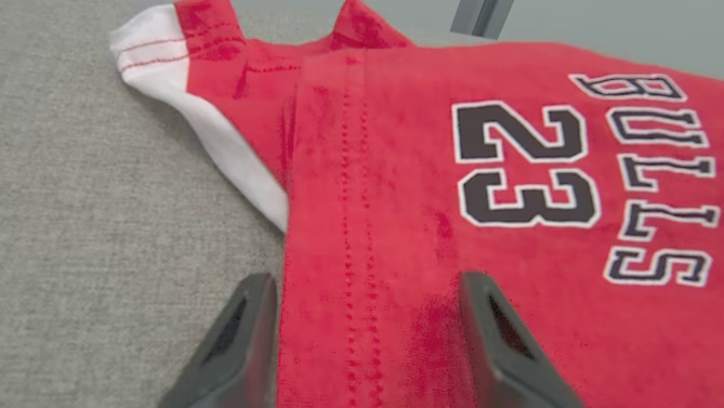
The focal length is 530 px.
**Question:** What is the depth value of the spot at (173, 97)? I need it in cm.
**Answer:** 16 cm

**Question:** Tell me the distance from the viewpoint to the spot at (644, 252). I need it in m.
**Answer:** 0.12 m

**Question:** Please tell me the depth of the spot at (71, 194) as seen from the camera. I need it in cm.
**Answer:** 14 cm

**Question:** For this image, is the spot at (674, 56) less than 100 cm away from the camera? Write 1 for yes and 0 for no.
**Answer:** 1

